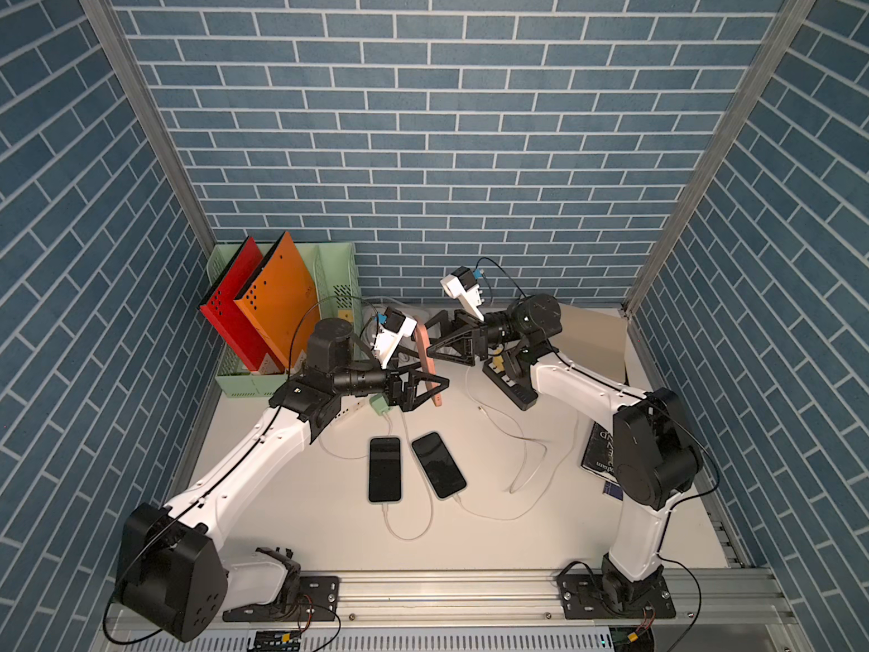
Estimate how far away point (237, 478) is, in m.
0.464
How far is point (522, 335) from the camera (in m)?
0.678
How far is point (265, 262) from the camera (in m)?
0.879
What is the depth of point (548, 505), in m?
0.879
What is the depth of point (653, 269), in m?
1.163
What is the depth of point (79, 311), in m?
0.675
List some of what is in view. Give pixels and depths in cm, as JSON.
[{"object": "white charging cable", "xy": [521, 468], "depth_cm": 92.1}, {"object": "black phone", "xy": [384, 452], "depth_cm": 93.7}, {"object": "aluminium base rail", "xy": [254, 596], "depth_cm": 58.4}, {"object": "red file folder", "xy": [221, 306], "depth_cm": 83.6}, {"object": "mint green file rack", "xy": [222, 255], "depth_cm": 100.3}]
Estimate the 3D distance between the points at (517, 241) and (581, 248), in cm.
18.1
